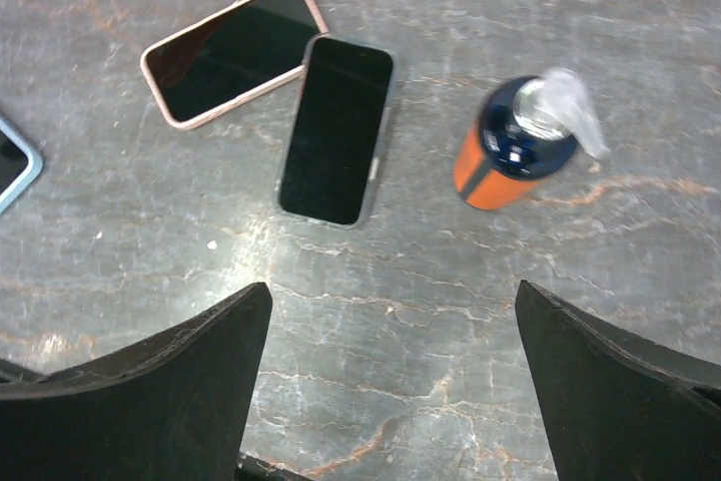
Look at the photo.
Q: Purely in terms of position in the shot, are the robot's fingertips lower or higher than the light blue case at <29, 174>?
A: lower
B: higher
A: A: lower
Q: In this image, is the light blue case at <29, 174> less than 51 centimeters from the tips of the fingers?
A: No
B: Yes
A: B: Yes
